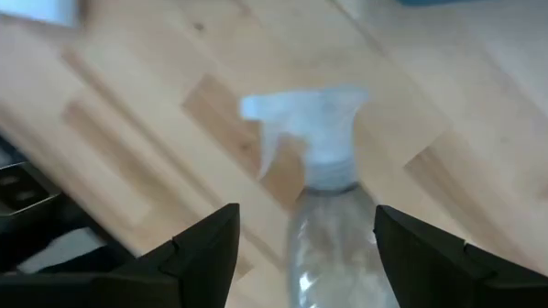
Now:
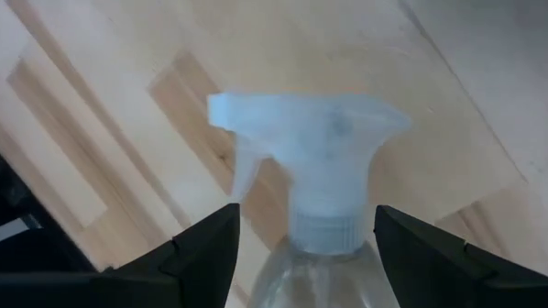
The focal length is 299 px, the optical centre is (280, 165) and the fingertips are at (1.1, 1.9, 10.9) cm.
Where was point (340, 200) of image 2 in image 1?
[337, 150]
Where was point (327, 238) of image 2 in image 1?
[334, 176]
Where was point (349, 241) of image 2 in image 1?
[347, 176]
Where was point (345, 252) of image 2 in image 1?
[345, 184]
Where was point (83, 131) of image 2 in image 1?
[129, 147]
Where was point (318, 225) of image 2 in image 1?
[327, 169]
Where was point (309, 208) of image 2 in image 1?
[319, 159]
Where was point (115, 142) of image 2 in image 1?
[158, 151]
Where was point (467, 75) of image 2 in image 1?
[406, 63]
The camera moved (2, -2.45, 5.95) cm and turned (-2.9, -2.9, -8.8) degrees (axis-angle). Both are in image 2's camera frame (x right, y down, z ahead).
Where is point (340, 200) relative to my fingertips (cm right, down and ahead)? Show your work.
In image 1: (337, 150)
Lens distortion: small
Corrected for the turn = (337, 150) rotated by (2.9, 2.9, 8.8) degrees = (356, 145)
Shift in y = 145 - 200 = -55 px
Pixels from centre = 145 - 165 = -20 px
Depth = (focal length * move down - pixels from centre * move ahead) / shift = (299 * (-2.45) - (-20) * 5.95) / (-55) = (-732.55 - (-119)) / (-55) = -613.55 / (-55) = 11.2 cm
Right of the camera = (x - centre x) * depth / focal length = (340 - 280) * 11.2 / 299 = 2.2 cm
Down from the camera = (y - centre y) * depth / focal length = (200 - 165) * 11.2 / 299 = 1.3 cm
From the fingertips = (right, down, depth) - fingertips = (2.2, 1.3, 11.2) - (1.1, 1.9, 10.9) = (1.1, -0.6, 0.3) cm
Would the fingertips close on that exact spot? yes
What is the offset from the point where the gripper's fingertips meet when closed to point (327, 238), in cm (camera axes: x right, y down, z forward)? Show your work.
In image 1: (334, 176)
Lens distortion: small
Corrected for the turn = (334, 176) rotated by (2.9, 2.9, 8.8) degrees = (348, 170)
Shift in y = 170 - 238 = -68 px
Pixels from centre = 170 - 165 = 5 px
Depth = (focal length * move down - pixels from centre * move ahead) / shift = (299 * (-2.45) - 5 * 5.95) / (-68) = (-732.55 - 29.75) / (-68) = -762.3 / (-68) = 11.2 cm
Right of the camera = (x - centre x) * depth / focal length = (327 - 280) * 11.2 / 299 = 1.8 cm
Down from the camera = (y - centre y) * depth / focal length = (238 - 165) * 11.2 / 299 = 2.7 cm
From the fingertips = (right, down, depth) - fingertips = (1.8, 2.7, 11.2) - (1.1, 1.9, 10.9) = (0.7, 0.8, 0.3) cm
Would the fingertips close on that exact spot? yes
